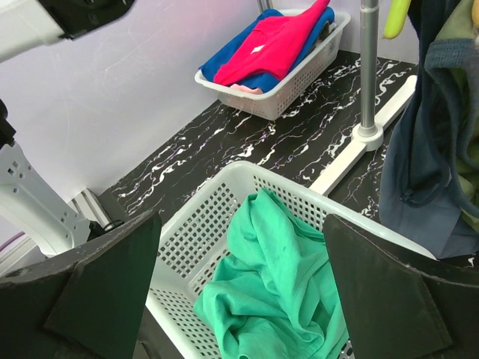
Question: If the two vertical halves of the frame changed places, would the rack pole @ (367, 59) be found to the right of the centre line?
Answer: no

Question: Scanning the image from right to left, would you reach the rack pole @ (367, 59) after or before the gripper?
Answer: before

